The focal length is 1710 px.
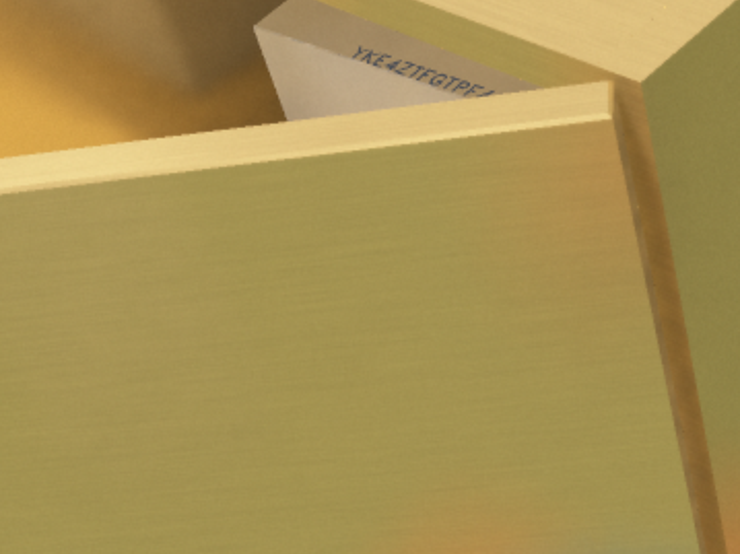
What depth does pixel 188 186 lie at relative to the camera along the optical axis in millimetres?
410

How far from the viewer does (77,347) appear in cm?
45.2

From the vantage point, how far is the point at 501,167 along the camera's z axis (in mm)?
394

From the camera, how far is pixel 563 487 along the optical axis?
0.47 m

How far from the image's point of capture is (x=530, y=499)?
47.4cm

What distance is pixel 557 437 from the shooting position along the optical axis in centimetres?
45.5
